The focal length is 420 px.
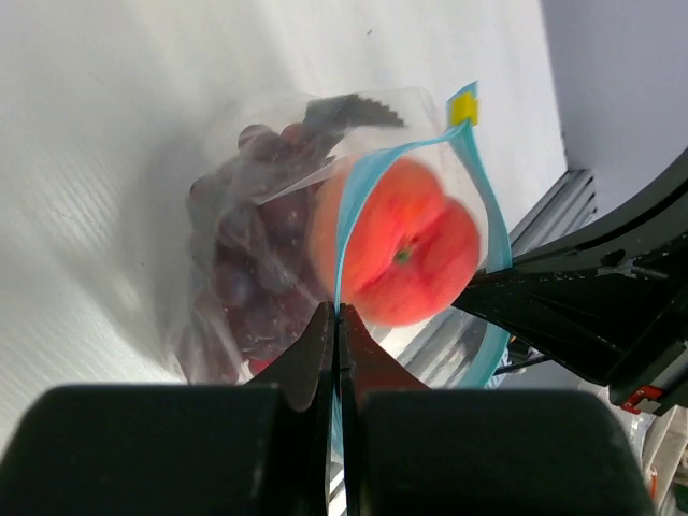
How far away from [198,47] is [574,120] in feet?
1.929

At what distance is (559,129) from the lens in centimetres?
60.8

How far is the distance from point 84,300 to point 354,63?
0.872ft

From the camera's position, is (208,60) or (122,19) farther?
(208,60)

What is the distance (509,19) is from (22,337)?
1.826 feet

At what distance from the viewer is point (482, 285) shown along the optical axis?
203 millimetres

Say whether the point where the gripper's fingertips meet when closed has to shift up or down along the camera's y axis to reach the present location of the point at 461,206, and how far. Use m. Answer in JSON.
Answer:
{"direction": "up", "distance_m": 0.045}

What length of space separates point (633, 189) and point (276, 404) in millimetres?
790

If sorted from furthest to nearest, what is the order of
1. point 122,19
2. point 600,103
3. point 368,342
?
point 600,103 → point 122,19 → point 368,342

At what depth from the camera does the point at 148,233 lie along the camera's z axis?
0.256 meters

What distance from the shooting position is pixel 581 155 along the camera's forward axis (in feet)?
2.230

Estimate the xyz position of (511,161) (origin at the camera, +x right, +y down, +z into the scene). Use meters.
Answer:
(0.208, -0.126, 0.525)

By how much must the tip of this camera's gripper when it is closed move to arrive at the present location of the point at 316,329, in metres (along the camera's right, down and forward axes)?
(-0.006, -0.001, -0.034)

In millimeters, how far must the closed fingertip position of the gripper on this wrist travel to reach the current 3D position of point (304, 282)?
48

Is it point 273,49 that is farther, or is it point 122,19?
point 273,49

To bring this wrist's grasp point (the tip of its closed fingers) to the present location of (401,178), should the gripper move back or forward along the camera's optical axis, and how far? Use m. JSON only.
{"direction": "forward", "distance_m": 0.035}

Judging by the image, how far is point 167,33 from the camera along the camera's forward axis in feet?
0.823

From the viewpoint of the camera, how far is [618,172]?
0.661 metres

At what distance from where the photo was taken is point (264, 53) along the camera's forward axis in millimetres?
293

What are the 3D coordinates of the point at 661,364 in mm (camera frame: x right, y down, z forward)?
(122, 40, 160)

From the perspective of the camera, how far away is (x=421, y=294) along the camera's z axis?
0.624 ft

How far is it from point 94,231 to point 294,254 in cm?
12.7

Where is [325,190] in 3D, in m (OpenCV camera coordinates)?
(-0.009, -0.032, 0.188)

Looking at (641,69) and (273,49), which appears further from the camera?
(641,69)

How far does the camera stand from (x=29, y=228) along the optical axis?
0.714 ft

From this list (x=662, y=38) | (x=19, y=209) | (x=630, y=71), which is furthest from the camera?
(x=630, y=71)

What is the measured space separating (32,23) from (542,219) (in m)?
0.586
